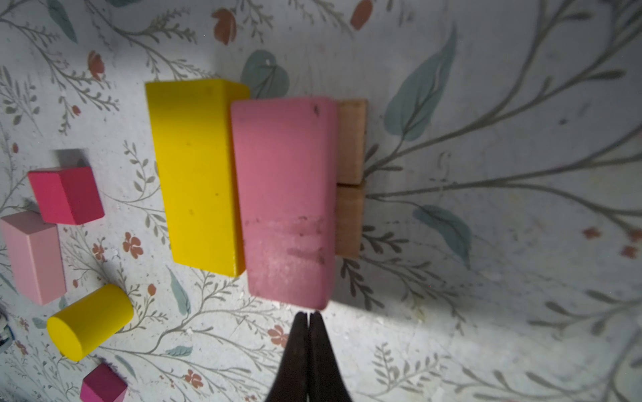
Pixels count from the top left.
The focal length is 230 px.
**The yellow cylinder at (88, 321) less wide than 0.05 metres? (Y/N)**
Y.

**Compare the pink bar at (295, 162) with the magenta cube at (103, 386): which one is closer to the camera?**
The pink bar.

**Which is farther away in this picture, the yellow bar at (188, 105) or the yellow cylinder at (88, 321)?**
The yellow cylinder.

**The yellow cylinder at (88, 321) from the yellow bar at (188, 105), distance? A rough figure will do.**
15 centimetres.

